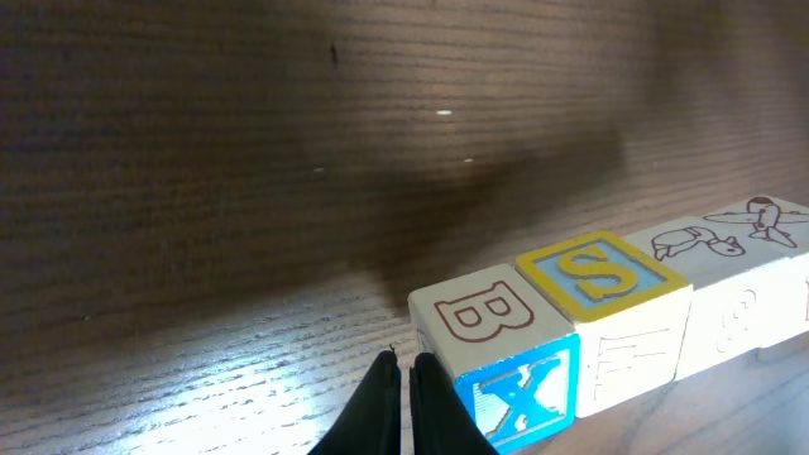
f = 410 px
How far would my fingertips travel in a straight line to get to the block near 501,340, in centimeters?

Approx. 2.5 centimeters.

